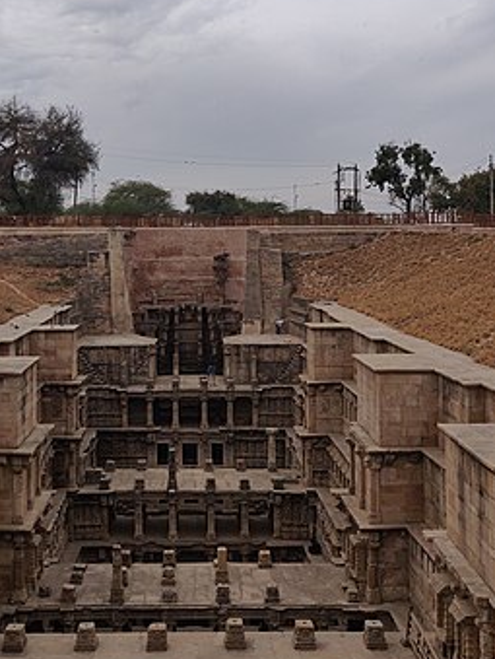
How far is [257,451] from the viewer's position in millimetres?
33803

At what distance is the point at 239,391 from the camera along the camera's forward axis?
114 ft

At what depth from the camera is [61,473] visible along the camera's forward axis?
2752 cm

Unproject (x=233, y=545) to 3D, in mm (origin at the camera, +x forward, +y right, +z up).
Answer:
(27183, -461, -6630)

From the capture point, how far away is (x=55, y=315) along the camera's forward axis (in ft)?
116

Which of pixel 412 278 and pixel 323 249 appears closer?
pixel 412 278

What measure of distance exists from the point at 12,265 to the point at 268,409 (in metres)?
19.2

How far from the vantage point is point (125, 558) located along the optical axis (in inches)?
974

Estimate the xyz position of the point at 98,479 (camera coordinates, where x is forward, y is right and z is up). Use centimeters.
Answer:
(2954, -516, -511)

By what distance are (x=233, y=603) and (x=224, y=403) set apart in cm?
1585

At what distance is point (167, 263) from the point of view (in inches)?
1877

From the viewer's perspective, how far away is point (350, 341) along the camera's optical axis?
28449 millimetres

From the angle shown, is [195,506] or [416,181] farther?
[416,181]

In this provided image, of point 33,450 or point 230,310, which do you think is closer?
point 33,450

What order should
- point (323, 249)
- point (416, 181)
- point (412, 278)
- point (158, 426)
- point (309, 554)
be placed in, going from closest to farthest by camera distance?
1. point (309, 554)
2. point (158, 426)
3. point (412, 278)
4. point (323, 249)
5. point (416, 181)

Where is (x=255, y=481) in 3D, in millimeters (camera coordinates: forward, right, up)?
(29453, 225, -5068)

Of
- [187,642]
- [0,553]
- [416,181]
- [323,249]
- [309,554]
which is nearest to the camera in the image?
[187,642]

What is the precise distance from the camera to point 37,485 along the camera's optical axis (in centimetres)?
2234

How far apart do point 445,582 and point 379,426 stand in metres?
5.02

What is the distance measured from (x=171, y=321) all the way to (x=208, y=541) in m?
19.6

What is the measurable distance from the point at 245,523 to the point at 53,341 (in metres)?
8.54

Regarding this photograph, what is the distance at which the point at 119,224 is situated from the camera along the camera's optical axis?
49669mm

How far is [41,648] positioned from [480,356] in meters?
13.8
